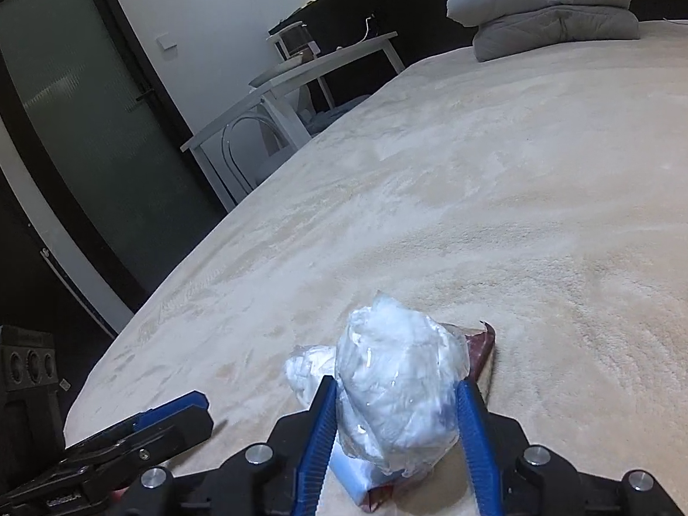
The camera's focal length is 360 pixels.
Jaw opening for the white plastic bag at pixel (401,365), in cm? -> About 3.8 centimetres
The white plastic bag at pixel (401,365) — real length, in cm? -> About 5.4 centimetres
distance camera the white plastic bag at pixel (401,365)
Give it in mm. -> About 106 millimetres
